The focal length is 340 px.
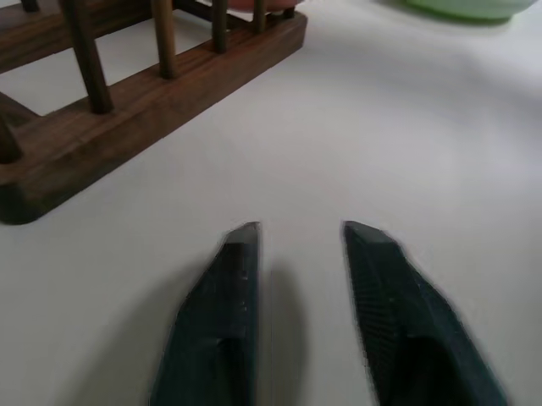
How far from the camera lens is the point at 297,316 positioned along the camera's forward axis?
10.8 centimetres

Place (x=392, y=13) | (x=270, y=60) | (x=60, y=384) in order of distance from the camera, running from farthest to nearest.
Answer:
1. (x=392, y=13)
2. (x=270, y=60)
3. (x=60, y=384)

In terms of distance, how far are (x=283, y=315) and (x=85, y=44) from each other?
11.3 centimetres

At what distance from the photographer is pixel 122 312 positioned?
4.08 inches

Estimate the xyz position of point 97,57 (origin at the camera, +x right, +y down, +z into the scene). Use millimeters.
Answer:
(-62, -53, 118)

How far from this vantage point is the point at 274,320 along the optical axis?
0.11 m

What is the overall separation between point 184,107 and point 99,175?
52mm

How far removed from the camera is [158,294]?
109 millimetres

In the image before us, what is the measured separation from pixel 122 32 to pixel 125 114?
118 mm

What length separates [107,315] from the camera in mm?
102

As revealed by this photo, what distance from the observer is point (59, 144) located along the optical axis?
0.384 feet

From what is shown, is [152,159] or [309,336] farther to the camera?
[152,159]

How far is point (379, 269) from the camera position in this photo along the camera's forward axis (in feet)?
0.25

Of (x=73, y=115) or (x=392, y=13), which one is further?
(x=392, y=13)

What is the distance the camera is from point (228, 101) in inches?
7.38

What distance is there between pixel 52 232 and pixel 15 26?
4.82 inches

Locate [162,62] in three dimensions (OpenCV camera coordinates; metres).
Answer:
(-0.049, -0.064, 0.148)

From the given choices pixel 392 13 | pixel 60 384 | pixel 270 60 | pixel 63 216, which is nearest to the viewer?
pixel 60 384

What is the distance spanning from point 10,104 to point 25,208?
65 mm

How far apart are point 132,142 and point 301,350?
107mm

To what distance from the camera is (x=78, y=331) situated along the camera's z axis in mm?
98

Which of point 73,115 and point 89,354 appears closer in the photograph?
point 89,354

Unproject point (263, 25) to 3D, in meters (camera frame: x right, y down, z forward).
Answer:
(-0.005, -0.106, 0.196)
